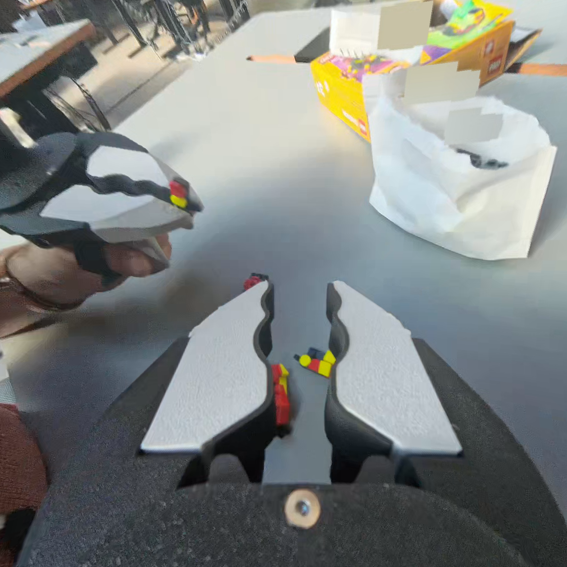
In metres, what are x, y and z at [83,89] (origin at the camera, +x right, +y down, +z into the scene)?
(-1.337, -1.290, 2.192)

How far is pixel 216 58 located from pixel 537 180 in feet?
2.301

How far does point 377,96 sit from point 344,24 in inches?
2.85

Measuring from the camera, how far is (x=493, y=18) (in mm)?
288

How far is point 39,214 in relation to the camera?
190 mm

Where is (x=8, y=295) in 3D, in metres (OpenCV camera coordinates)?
(-0.231, 0.014, 0.262)

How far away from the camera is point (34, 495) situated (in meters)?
0.210

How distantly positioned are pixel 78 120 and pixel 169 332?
3.459 metres

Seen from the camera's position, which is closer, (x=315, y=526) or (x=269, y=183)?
(x=315, y=526)

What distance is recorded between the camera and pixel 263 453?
0.184 metres

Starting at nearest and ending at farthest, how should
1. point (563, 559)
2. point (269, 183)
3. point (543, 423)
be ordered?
point (563, 559), point (543, 423), point (269, 183)

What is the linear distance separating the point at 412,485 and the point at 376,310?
0.058 metres

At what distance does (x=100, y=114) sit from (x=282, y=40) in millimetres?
2362

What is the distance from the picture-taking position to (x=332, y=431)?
0.235ft

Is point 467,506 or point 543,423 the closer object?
point 467,506

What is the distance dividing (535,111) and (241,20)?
337.3 centimetres

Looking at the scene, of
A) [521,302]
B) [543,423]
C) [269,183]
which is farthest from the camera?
[269,183]

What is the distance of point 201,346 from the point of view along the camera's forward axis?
89 millimetres

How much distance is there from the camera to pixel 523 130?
16.3cm

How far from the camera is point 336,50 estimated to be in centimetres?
24.6

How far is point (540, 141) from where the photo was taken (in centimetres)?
15.1

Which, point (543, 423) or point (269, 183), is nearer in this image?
point (543, 423)

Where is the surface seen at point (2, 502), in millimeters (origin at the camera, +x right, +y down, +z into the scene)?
(-181, 144, 189)
